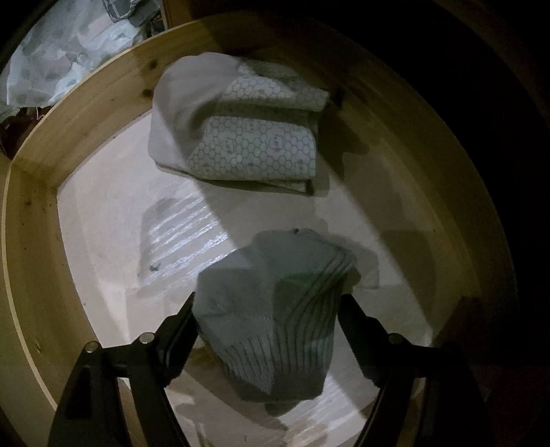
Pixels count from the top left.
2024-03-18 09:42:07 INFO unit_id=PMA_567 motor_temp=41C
**Question:** Tell me the distance from the viewpoint to the grey-green striped underwear located at 272,309.
**Answer:** 8.9cm.

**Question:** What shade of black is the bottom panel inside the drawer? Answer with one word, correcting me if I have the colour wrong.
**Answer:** White

**Question:** Looking at this photo, what's the depth of the spot at 108,346?
**Answer:** 10.4cm.

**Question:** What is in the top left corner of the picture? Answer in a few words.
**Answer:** clear plastic bag

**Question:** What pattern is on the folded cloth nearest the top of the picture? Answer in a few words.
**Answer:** small hexagons

**Question:** Let me know the depth of the folded hexagon-print cloth located at 254,148.
**Answer:** 10.6cm.

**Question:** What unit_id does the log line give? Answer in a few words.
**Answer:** PMA_567

